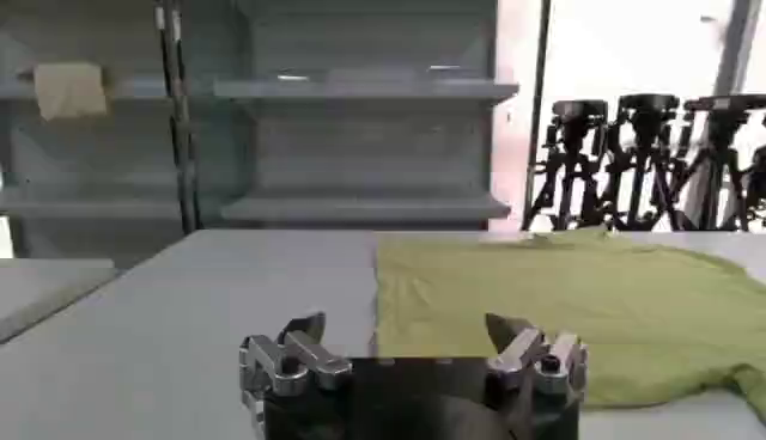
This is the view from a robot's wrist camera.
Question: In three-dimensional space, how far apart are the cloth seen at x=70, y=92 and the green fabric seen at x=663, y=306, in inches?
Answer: 58.4

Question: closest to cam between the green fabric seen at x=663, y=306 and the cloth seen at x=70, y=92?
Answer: green fabric

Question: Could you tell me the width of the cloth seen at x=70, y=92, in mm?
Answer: 188

